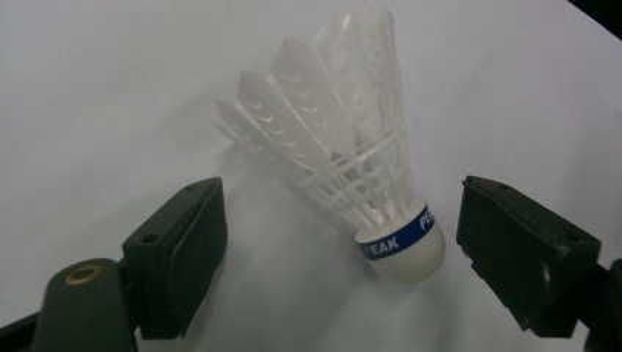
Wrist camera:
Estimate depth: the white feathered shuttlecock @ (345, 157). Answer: Roughly 3.3in.
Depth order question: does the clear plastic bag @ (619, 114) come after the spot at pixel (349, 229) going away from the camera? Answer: Not in the image.
